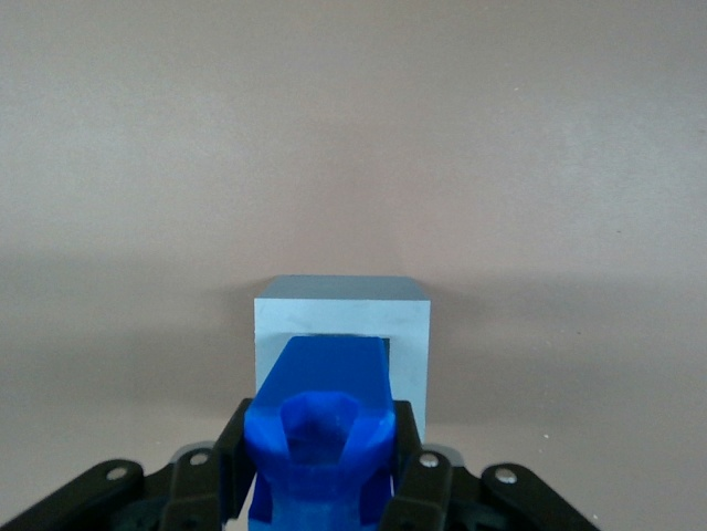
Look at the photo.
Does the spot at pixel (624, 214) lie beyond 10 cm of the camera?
yes
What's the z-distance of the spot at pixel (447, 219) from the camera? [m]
The spot at pixel (447, 219) appears at a camera distance of 0.292 m.
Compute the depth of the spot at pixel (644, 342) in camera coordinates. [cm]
The spot at pixel (644, 342) appears at a camera distance of 31.0 cm.
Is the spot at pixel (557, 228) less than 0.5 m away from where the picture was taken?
yes
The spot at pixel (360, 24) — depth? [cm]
From the lens, the spot at pixel (360, 24) is about 27.2 cm away.
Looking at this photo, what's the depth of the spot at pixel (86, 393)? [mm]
Relative to the camera, the spot at pixel (86, 393) sits at a depth of 300 mm.
